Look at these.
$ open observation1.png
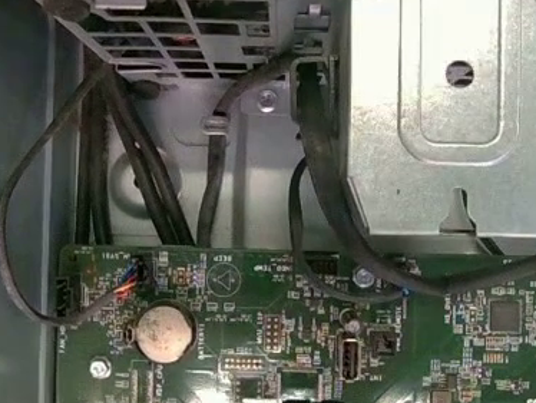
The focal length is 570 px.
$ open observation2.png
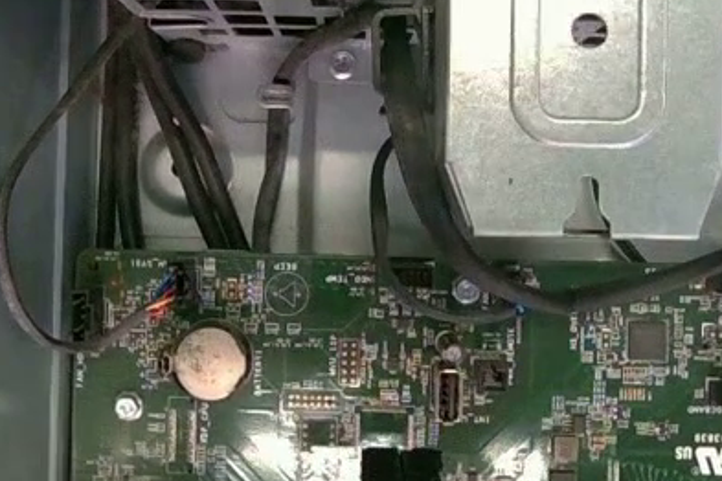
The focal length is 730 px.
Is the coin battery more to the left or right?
Left
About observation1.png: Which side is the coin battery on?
Left
